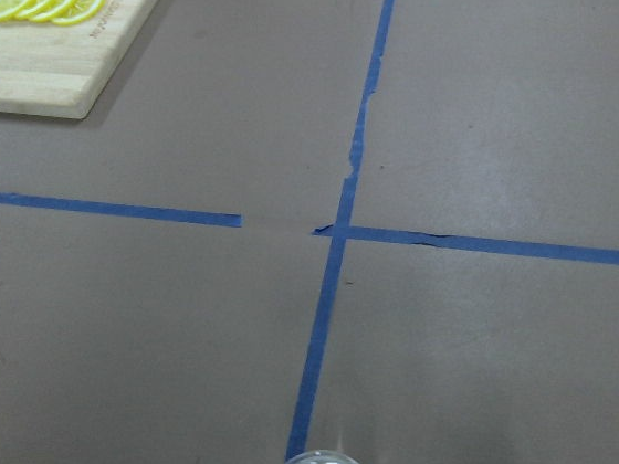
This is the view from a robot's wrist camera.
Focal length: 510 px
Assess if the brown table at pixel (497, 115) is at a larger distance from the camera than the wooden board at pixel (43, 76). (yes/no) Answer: no
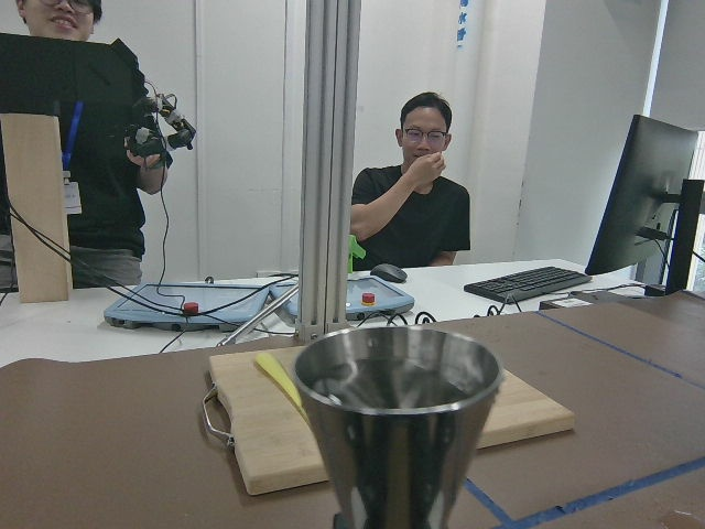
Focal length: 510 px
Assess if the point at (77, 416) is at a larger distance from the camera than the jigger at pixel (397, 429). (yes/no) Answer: yes
